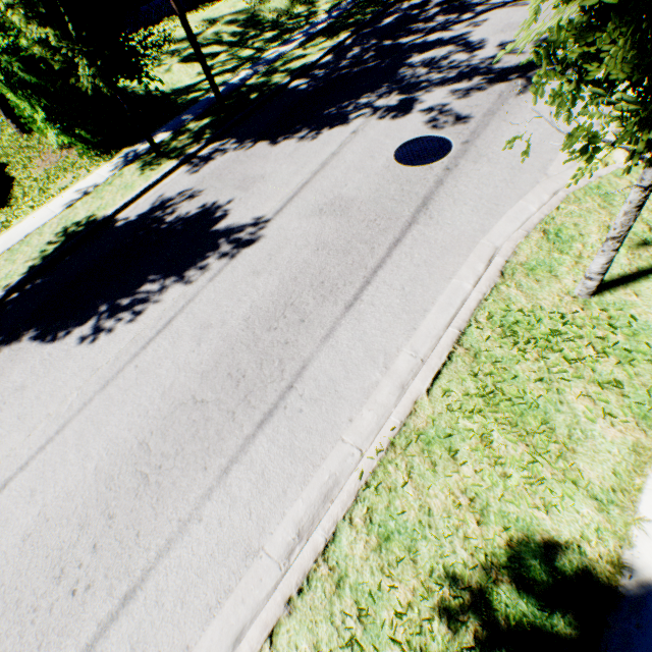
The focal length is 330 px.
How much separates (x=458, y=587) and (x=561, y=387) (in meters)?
2.10

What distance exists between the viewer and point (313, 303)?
5.02 m

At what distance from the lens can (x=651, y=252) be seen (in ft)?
13.0

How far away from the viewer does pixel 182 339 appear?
208 inches

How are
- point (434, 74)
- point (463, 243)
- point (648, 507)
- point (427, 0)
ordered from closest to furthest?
point (648, 507)
point (463, 243)
point (434, 74)
point (427, 0)

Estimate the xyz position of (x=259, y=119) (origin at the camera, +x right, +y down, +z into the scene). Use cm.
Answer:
(-200, -618, 977)

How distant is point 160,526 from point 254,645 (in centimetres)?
161

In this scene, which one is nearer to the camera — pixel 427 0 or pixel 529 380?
pixel 529 380

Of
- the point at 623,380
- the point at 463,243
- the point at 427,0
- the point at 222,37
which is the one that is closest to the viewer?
the point at 623,380

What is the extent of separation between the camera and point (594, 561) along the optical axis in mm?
2572

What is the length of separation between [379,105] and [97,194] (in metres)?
8.20

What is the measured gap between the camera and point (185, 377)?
4.82 metres

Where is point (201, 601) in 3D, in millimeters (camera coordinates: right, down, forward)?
(-1220, 2694, 3188)

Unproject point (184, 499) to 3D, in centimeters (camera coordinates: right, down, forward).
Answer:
(-164, 202, 379)

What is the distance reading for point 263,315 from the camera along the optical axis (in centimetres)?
514

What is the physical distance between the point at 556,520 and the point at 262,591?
2.74 metres

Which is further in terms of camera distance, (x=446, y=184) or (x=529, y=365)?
(x=446, y=184)

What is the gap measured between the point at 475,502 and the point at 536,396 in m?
1.23

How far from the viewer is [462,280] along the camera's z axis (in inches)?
180

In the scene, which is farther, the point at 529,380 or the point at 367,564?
the point at 529,380

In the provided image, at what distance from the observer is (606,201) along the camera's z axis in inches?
180

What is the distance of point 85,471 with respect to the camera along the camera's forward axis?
4340 mm

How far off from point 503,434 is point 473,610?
1.47 metres
